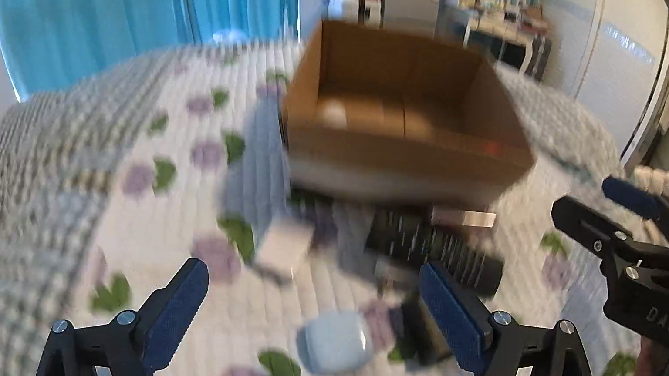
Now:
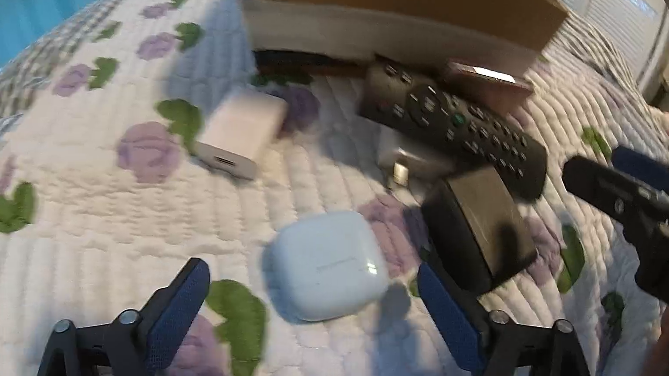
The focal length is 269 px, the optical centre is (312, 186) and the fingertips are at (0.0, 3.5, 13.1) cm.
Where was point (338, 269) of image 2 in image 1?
[344, 344]
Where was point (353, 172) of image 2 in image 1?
[357, 280]
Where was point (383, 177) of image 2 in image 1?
[378, 282]
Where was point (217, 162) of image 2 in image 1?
[266, 272]
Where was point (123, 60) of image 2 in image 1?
[179, 164]
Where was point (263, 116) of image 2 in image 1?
[299, 242]
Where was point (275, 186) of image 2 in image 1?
[305, 290]
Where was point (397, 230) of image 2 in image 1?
[383, 323]
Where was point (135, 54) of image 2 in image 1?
[189, 158]
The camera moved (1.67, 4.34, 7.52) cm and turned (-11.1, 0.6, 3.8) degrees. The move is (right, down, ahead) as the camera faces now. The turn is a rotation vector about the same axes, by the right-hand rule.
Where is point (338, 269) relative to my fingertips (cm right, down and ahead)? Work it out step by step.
In image 1: (344, 344)
Lens distortion: too large to triangulate
Estimated depth ~ 10.8 cm
Right of the camera = (x - centre x) * depth / focal length = (338 - 312) * 10.8 / 269 = 1.0 cm
Down from the camera = (y - centre y) * depth / focal length = (269 - 186) * 10.8 / 269 = 3.3 cm
From the fingertips = (right, down, depth) - fingertips = (1.0, 3.3, 10.8) - (0.0, 3.5, 13.1) = (1.0, -0.2, -2.3) cm
Between the fingers? yes
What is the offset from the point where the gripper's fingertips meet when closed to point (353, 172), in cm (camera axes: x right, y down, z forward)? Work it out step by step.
In image 1: (357, 280)
Lens distortion: too large to triangulate
Estimated depth ~ 15.3 cm
Right of the camera = (x - centre x) * depth / focal length = (353 - 312) * 15.3 / 269 = 2.3 cm
Down from the camera = (y - centre y) * depth / focal length = (172 - 186) * 15.3 / 269 = -0.8 cm
From the fingertips = (right, down, depth) - fingertips = (2.3, -0.8, 15.3) - (0.0, 3.5, 13.1) = (2.3, -4.3, 2.2) cm
Between the fingers? no
